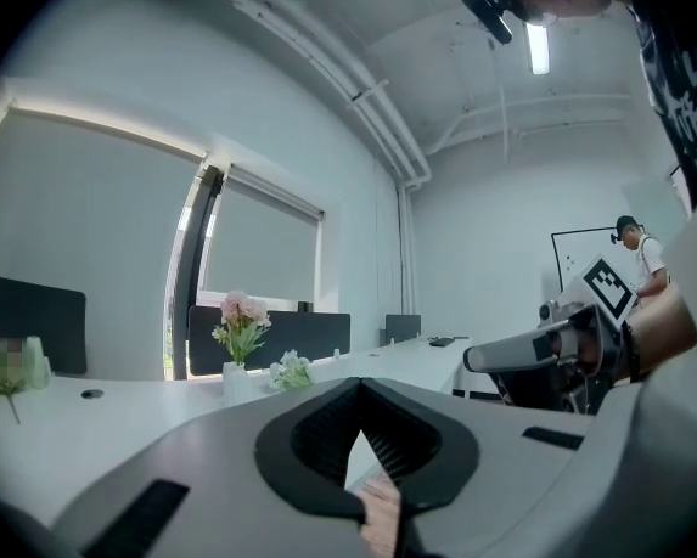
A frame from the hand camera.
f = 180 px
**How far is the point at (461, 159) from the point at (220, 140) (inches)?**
Looks like 111.5 inches.

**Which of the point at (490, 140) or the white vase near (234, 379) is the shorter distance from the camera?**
the white vase near (234, 379)

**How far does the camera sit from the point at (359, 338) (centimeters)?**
125.7 centimeters or so.

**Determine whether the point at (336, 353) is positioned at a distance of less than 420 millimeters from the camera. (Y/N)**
N.

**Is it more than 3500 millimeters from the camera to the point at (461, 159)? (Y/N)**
N.

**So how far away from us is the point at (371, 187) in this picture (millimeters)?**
1715 millimeters, roughly.

